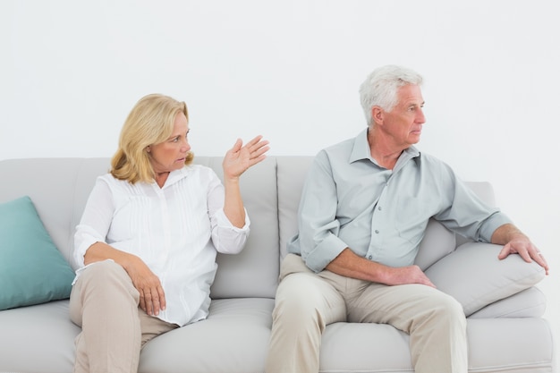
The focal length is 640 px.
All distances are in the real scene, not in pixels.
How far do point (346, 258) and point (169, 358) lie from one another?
71 cm

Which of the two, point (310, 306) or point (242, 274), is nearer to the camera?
point (310, 306)

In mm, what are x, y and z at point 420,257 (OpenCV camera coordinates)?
(543, 274, 2475)

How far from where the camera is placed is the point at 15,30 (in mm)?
3066

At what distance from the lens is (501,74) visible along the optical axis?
288 cm

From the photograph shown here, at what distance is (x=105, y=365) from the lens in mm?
1787

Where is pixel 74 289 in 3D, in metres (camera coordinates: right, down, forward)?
(-0.66, 0.33, 2.06)

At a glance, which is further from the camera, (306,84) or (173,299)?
(306,84)

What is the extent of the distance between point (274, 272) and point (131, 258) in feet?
2.07

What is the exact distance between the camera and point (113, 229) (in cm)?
235

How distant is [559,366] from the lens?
267 cm

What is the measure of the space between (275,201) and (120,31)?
1138mm

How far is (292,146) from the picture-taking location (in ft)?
9.65

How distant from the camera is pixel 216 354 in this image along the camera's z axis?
191cm

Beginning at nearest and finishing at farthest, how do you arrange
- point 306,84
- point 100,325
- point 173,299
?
point 100,325 < point 173,299 < point 306,84

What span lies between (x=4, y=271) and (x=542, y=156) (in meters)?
2.30

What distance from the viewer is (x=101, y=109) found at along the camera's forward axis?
3.02m

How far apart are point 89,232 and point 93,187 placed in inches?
16.1

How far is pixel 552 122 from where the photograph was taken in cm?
287

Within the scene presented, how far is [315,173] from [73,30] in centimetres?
144

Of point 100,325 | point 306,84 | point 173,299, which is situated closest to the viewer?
point 100,325

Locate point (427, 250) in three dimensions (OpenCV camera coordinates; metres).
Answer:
(0.57, 0.25, 2.48)

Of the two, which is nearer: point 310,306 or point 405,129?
point 310,306
